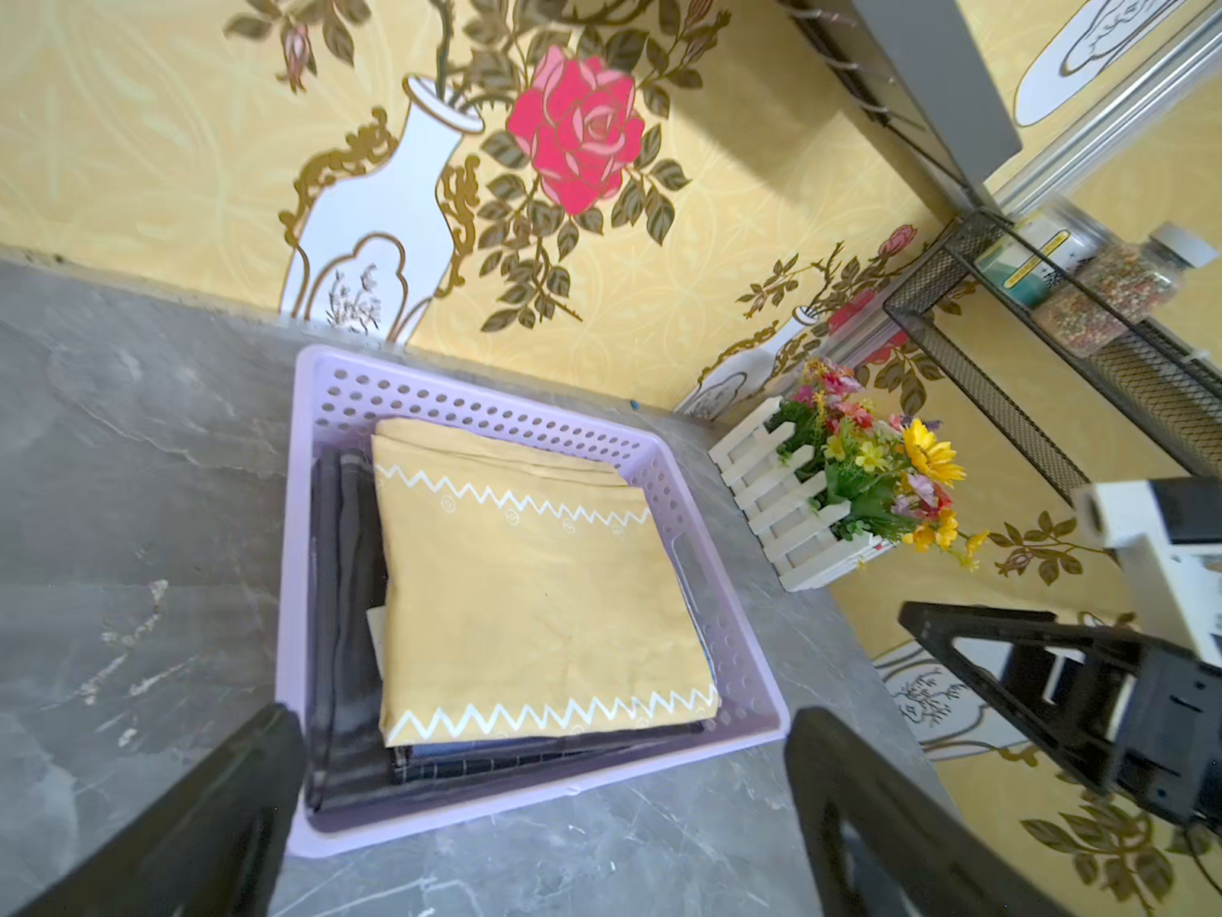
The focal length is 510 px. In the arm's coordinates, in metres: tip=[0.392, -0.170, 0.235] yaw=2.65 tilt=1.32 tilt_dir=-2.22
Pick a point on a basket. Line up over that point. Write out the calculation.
Basket: pixel (295, 557)
Spot straight below the gripper: (317, 868)
Gap right in the image ≈ -0.042 m
Gap up in the image ≈ 0.107 m
Image right, in the arm's axes = (cos(yaw), sin(yaw)) = (cos(2.65), sin(2.65)) = (-0.882, 0.472)
Image up, in the arm's axes = (-sin(yaw), cos(yaw)) = (-0.472, -0.882)
Move = gap right × image right + gap up × image up = -0.042 × (-0.882, 0.472) + 0.107 × (-0.472, -0.882) = (-0.013, -0.114) m
Goal = tip + move = (0.392, -0.170) + (-0.013, -0.114) = (0.379, -0.284) m
Distance to move = √((-0.013)² + (-0.114)²) = 0.115 m
Lined up before the move (within 0.02 m)? 0.115 ≥ 0.02, so no
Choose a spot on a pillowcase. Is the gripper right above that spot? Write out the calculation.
Pillowcase: pixel (531, 588)
Spot straight below the gripper: (317, 868)
Gap right in the image ≈ 0.102 m
Gap up in the image ≈ 0.150 m
Image right, in the arm's axes = (cos(yaw), sin(yaw)) = (cos(2.65), sin(2.65)) = (-0.882, 0.472)
Image up, in the arm's axes = (-sin(yaw), cos(yaw)) = (-0.472, -0.882)
Move = gap right × image right + gap up × image up = 0.102 × (-0.882, 0.472) + 0.150 × (-0.472, -0.882) = (-0.161, -0.084) m
Goal = tip + move = (0.392, -0.170) + (-0.161, -0.084) = (0.231, -0.254) m
Distance to move = √((-0.161)² + (-0.084)²) = 0.182 m
Lined up (within 0.02 m)? 0.182 ≥ 0.02, so no
